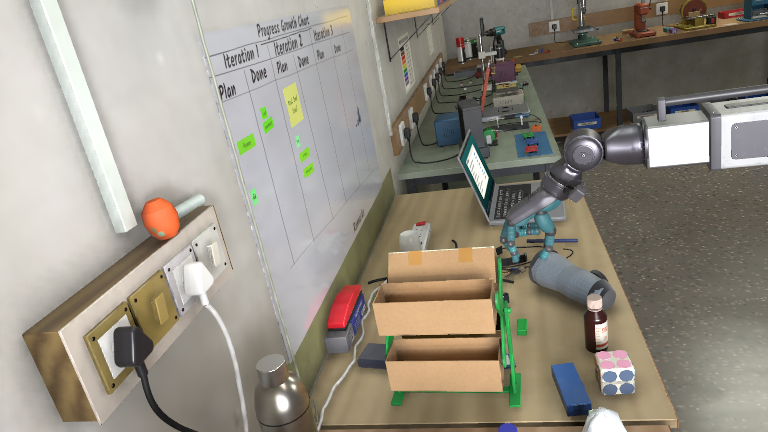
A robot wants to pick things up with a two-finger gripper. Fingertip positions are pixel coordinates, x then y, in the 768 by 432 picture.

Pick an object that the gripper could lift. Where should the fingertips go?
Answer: [[591, 376], [637, 373]]

